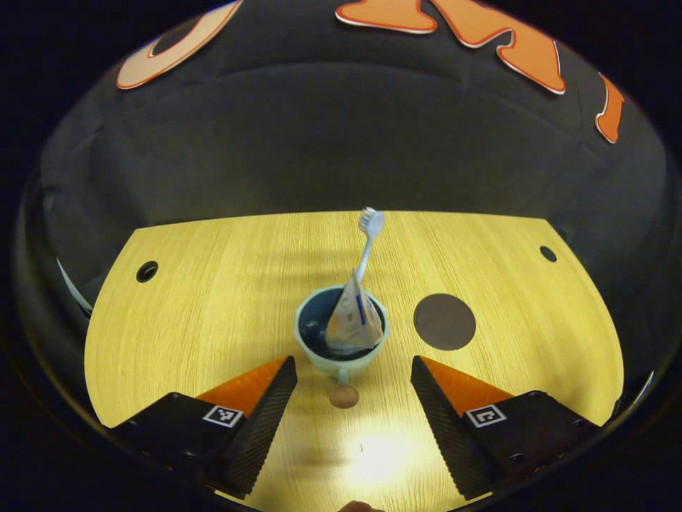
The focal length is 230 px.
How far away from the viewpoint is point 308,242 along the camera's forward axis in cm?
41.1

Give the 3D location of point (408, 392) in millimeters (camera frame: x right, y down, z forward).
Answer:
(84, 195, 229)

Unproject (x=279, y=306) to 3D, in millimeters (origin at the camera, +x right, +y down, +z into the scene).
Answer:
(-91, 83, 319)

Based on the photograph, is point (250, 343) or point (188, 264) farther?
point (188, 264)

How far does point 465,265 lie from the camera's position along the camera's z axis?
14.94 inches

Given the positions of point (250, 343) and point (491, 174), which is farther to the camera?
point (491, 174)

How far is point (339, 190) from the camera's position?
405 millimetres

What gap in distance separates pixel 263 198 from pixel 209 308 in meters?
0.25

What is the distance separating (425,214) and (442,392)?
45.5 cm

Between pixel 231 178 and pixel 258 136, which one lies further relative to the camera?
pixel 231 178

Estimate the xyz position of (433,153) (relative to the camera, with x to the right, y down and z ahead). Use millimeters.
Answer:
(156, -200, 328)

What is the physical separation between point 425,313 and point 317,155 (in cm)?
32.5

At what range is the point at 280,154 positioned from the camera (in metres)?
0.32

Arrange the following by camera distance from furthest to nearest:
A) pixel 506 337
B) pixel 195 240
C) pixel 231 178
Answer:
pixel 195 240
pixel 231 178
pixel 506 337

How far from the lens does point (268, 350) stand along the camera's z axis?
0.885ft

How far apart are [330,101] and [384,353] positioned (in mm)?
397

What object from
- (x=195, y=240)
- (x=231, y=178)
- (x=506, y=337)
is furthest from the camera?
(x=195, y=240)

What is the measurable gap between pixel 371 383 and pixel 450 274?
0.25m

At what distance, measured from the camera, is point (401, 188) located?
40.3cm

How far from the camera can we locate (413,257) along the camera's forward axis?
392 mm

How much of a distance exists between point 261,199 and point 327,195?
131 mm

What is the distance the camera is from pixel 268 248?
1.312 feet

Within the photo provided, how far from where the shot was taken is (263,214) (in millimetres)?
449
